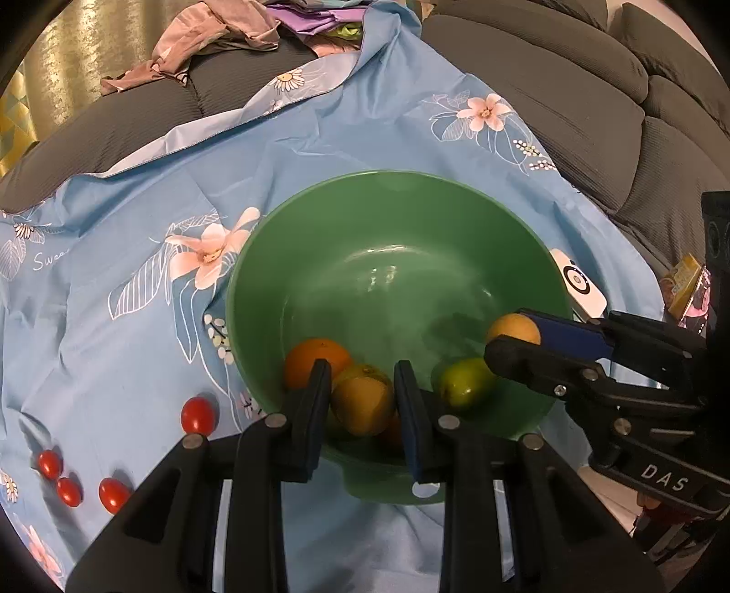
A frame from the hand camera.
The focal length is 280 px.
Input: Let me know the depth of the spot at (509, 340). Report lengths in inches.
Output: Estimated at 4.1 inches.
Input: camera to the spot at (487, 154) distance pls
Report lengths in inches.
Output: About 16.9 inches from the camera.
Input: What margin of depth does the spot at (325, 67) have over the spot at (427, 262) (inches)?
Output: The gap is 6.3 inches.
Input: So how far is the spot at (325, 67) from the spot at (339, 301) (inches)?
Output: They're about 19.3 inches apart.
Input: Distance of the spot at (339, 301) from the lens (inches)?
Output: The depth is 8.6 inches.
Input: How far apart, point to point, are the spot at (487, 154) and the spot at (404, 501) (inches)?
Output: Approximately 20.7 inches.
Input: Check whether the distance from the camera to the spot at (250, 140) is below 8.9 inches.
Output: no
Input: What's the length of the vector from the spot at (427, 262) to the spot at (250, 140) (inches)?
Output: They're about 14.7 inches apart.
